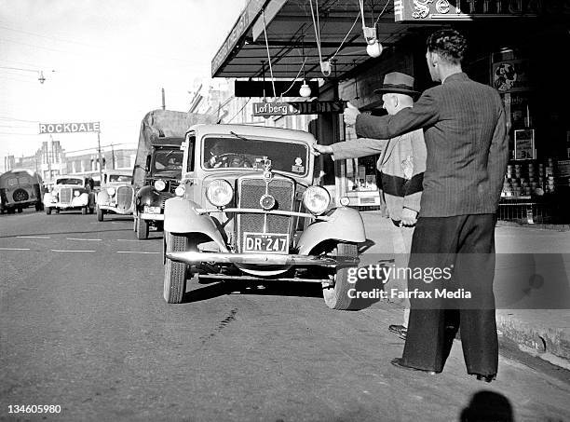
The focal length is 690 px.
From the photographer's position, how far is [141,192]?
15570 mm

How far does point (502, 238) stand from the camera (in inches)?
464

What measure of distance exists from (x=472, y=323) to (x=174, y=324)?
2.76 m

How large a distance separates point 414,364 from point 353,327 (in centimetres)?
179

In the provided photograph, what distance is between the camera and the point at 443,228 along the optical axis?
13.3ft

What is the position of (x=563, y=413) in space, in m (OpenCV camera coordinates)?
(1.48, 1.07, 3.67)

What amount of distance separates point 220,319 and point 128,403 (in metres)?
2.56

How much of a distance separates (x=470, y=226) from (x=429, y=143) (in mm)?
548

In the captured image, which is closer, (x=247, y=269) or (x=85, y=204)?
(x=247, y=269)

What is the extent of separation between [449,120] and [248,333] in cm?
252

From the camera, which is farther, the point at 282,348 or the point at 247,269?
the point at 247,269

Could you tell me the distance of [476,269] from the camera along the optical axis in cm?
407

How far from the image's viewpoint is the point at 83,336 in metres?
5.34

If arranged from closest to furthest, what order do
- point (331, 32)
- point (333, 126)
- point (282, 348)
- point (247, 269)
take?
point (282, 348)
point (247, 269)
point (331, 32)
point (333, 126)

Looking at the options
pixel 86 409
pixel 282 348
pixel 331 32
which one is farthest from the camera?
pixel 331 32

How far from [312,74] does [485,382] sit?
826 inches

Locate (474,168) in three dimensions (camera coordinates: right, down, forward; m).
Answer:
(1.10, -0.25, 4.00)

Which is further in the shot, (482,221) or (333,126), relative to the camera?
(333,126)

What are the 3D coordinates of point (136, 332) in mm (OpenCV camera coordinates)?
(-1194, 973, 5543)

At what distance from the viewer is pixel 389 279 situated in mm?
7977

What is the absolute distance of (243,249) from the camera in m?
6.79

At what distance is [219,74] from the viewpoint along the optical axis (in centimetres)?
2269

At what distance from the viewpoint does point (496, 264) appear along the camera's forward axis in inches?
348
